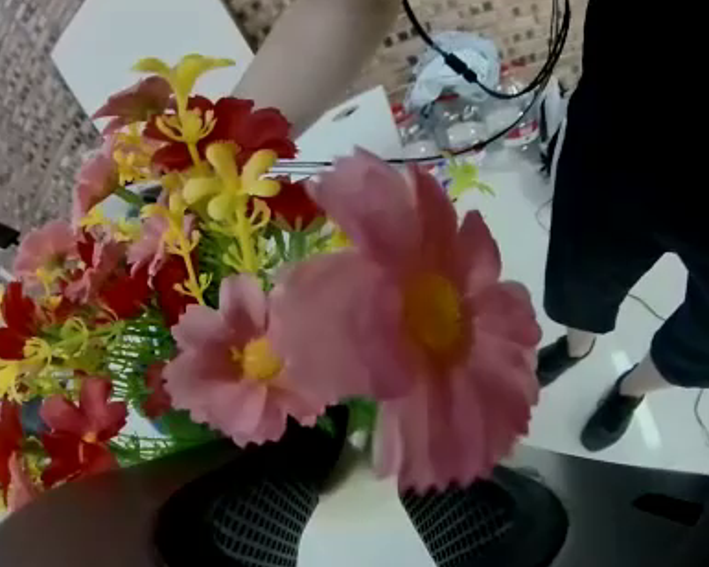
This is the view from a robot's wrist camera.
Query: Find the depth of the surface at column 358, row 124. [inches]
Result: That's 20.8 in.
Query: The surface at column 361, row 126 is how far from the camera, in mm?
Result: Somewhere near 519 mm.
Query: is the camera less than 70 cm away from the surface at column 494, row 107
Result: no
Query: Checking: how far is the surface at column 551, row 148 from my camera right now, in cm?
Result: About 92.1 cm from the camera.
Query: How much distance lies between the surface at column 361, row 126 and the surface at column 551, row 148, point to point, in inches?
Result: It comes to 35.6 in.
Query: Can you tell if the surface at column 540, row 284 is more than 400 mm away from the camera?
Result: yes
